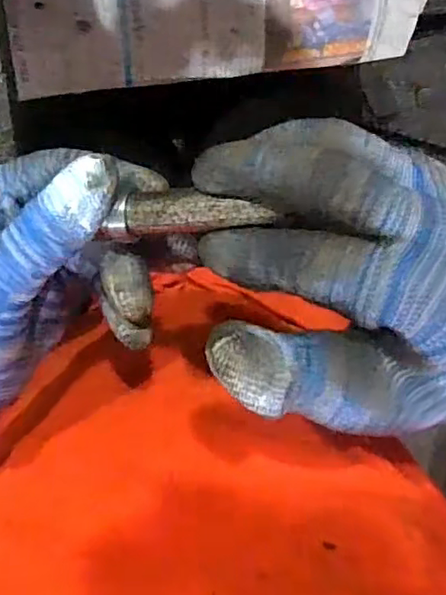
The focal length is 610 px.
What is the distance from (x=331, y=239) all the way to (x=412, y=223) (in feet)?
0.080

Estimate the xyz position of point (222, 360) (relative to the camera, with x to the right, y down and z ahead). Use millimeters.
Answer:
(-1, 16, 180)

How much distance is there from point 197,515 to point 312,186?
0.144 m

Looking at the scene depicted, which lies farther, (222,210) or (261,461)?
(261,461)

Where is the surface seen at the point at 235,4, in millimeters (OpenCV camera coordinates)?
(9, -213, 409)

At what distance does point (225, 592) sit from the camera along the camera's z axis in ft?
0.734

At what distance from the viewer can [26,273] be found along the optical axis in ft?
0.673

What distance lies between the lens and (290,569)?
234mm

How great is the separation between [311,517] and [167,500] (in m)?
0.057

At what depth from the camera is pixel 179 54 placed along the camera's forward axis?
431 mm

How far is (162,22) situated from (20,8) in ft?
0.331

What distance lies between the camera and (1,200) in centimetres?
22.1

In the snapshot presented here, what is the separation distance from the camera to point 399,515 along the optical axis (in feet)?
0.849

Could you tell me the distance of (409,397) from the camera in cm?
19.4

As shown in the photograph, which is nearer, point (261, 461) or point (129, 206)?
point (129, 206)

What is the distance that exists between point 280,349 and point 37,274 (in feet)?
0.278

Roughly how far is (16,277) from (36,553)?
0.360ft

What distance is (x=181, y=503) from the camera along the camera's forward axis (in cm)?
26.6

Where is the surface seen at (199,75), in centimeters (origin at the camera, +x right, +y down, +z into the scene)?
(-1.8, -17.3, 44.7)

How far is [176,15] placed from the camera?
40.7 cm
